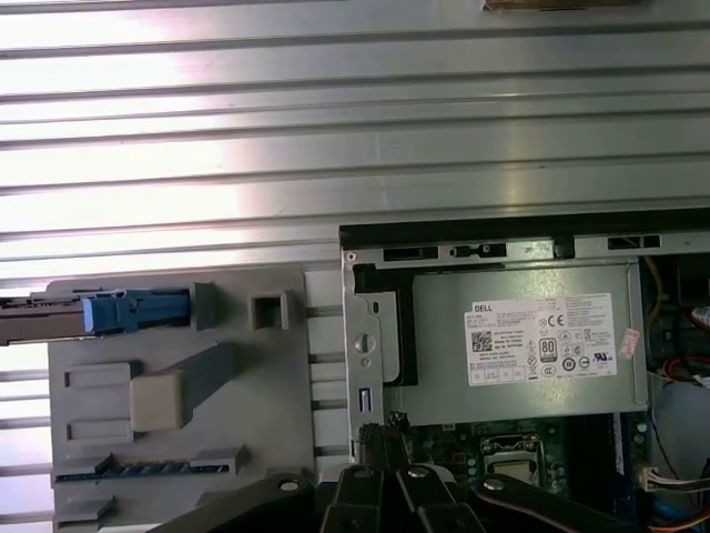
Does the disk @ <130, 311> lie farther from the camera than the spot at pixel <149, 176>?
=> No.
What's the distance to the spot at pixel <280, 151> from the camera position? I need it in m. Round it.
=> Around 0.38 metres.
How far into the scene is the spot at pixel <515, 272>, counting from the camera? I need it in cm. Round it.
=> Around 22 centimetres.
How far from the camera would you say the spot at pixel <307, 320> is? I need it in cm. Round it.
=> Around 38 centimetres.
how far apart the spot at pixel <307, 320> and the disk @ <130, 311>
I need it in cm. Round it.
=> Around 16 centimetres.
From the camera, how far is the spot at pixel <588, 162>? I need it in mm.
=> Around 387 millimetres.
